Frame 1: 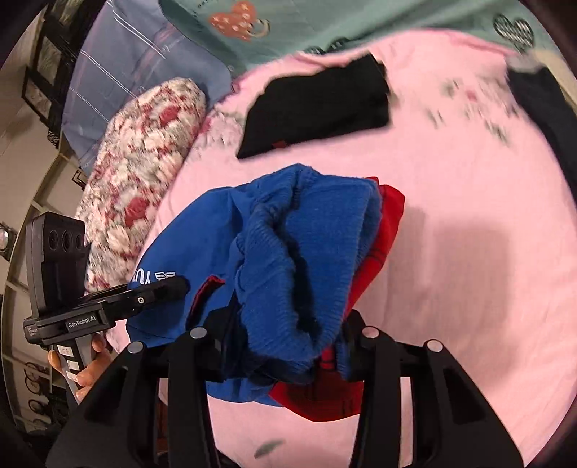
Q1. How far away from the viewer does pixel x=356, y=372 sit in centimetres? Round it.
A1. 6 cm

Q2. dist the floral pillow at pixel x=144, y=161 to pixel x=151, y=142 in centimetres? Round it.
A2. 6 cm

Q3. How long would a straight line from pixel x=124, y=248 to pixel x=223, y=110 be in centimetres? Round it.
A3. 44 cm

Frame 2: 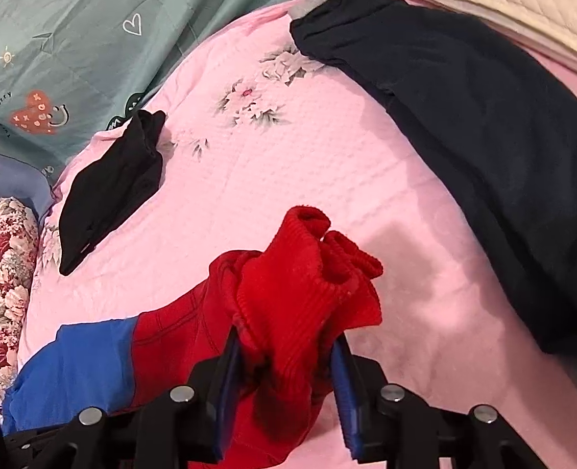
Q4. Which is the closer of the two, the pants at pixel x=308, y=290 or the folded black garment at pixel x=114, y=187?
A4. The pants

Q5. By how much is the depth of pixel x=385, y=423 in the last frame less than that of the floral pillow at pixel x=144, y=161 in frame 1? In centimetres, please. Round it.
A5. 40 cm

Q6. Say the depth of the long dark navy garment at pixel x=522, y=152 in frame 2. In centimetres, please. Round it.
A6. 16 cm

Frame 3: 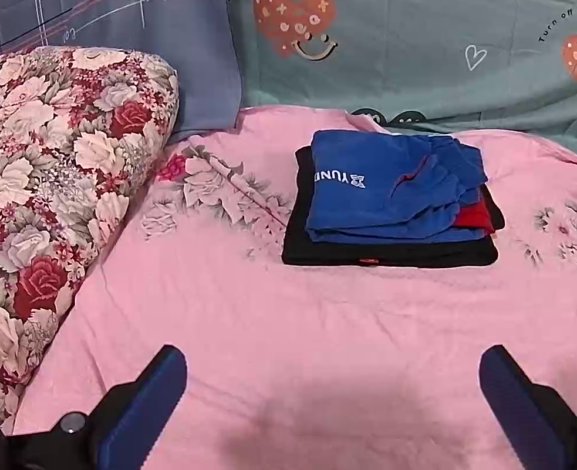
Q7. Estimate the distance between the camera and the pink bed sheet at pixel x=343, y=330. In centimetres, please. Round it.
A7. 35 cm

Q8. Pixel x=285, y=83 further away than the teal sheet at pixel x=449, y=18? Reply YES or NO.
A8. YES

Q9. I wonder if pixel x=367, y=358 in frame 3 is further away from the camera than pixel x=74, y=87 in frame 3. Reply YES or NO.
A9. NO

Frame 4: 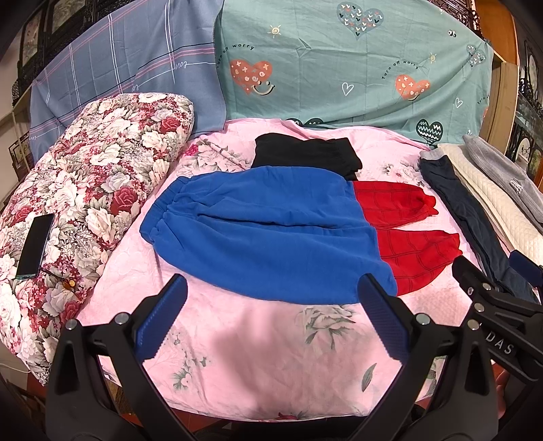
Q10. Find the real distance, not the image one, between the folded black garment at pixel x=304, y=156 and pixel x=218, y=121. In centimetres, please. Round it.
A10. 34 cm

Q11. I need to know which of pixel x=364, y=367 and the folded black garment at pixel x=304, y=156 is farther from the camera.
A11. The folded black garment at pixel x=304, y=156

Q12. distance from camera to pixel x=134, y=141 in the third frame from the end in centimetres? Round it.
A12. 41 cm

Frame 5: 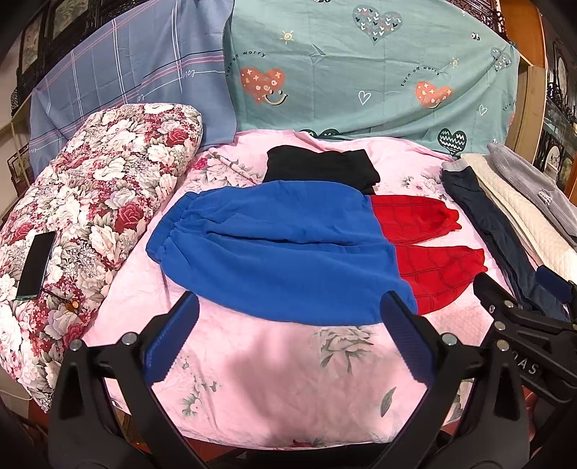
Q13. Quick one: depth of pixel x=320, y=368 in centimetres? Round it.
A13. 23 cm

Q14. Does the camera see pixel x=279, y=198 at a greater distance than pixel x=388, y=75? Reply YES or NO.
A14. NO

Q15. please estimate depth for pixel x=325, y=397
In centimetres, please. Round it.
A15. 20 cm

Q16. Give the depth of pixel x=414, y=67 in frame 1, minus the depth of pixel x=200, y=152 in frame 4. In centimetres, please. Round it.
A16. -33 cm

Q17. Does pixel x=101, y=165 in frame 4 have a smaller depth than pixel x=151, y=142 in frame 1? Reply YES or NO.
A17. YES

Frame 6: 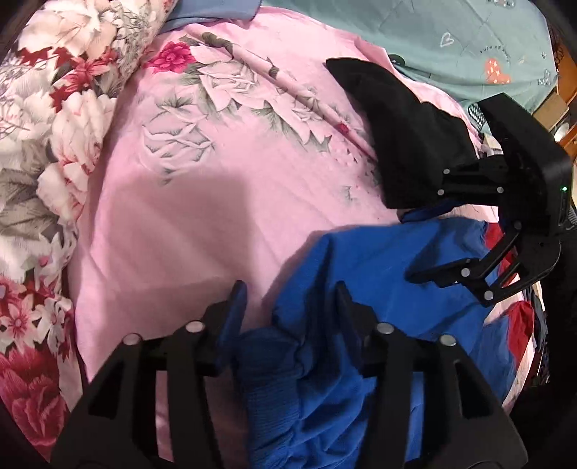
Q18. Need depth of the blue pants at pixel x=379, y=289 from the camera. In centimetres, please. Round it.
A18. 15 cm

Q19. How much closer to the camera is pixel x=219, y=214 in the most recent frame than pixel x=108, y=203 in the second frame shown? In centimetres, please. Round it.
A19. 27 cm

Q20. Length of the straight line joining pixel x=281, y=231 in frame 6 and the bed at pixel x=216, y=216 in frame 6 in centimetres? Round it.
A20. 4 cm

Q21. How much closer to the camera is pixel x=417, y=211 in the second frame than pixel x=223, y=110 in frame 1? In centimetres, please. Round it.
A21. 33 cm

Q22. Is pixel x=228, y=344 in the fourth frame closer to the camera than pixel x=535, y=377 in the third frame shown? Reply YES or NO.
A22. YES

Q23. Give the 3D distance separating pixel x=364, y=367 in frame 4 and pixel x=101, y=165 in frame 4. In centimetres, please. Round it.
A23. 62 cm

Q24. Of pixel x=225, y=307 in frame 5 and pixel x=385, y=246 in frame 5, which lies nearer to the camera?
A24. Pixel x=225, y=307 in frame 5

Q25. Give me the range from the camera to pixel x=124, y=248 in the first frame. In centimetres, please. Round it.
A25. 42 cm

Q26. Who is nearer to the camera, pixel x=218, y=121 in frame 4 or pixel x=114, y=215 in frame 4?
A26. Pixel x=114, y=215 in frame 4

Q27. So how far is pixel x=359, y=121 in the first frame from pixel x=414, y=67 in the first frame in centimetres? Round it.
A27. 21 cm

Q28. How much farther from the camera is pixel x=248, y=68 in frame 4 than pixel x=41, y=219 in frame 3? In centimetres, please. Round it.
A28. 23 cm

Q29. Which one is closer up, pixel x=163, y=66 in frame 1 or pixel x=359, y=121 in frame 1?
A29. Pixel x=359, y=121 in frame 1

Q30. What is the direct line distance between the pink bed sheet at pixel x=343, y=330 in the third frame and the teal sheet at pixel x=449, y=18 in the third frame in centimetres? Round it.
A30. 55 cm

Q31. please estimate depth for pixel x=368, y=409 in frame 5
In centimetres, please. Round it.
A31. 18 cm

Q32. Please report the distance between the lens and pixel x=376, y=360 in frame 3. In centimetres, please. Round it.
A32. 32 cm

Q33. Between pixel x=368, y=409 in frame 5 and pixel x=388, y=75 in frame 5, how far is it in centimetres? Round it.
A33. 83 cm

